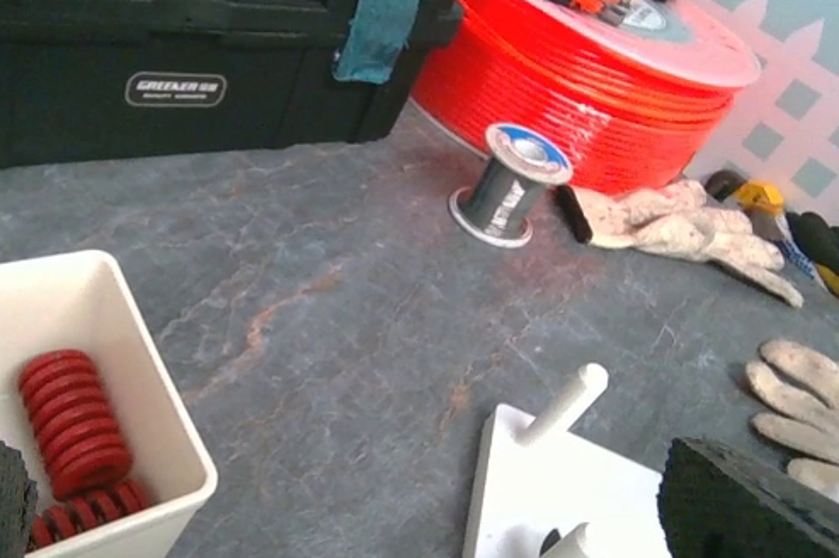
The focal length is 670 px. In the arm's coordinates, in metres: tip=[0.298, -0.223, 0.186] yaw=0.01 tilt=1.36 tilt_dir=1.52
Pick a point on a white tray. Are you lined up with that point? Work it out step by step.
White tray: pixel (160, 370)
Going straight down, the gripper lands: below the picture
Offset right in the picture: about -0.042 m
Offset up in the picture: about 0.103 m
Picture right, in the arm's axes = (cos(yaw), sin(yaw)) = (cos(0.01), sin(0.01)) = (1.000, 0.010)
Picture up, in the arm's axes = (-sin(yaw), cos(yaw)) = (-0.010, 1.000)
Move = offset right * picture right + offset up * picture up = -0.042 * (1.000, 0.010) + 0.103 * (-0.010, 1.000) = (-0.043, 0.103) m
Goal = tip + move = (0.298, -0.223) + (-0.043, 0.103) = (0.255, -0.120) m
Distance to move = sqrt((-0.043)^2 + 0.103^2) = 0.112 m
Lined up (within 0.02 m)? 0.112 >= 0.02, so no
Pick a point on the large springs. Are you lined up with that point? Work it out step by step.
Large springs: pixel (74, 421)
Going straight down, the gripper lands: below the picture
Offset right in the picture: about -0.071 m
Offset up in the picture: about 0.106 m
Picture right, in the arm's axes = (cos(yaw), sin(yaw)) = (cos(0.01), sin(0.01)) = (1.000, 0.010)
Picture up, in the arm's axes = (-sin(yaw), cos(yaw)) = (-0.010, 1.000)
Move = offset right * picture right + offset up * picture up = -0.071 * (1.000, 0.010) + 0.106 * (-0.010, 1.000) = (-0.072, 0.105) m
Goal = tip + move = (0.298, -0.223) + (-0.072, 0.105) = (0.226, -0.118) m
Distance to move = sqrt((-0.072)^2 + 0.105^2) = 0.127 m
Lined up (within 0.02 m)? 0.127 >= 0.02, so no
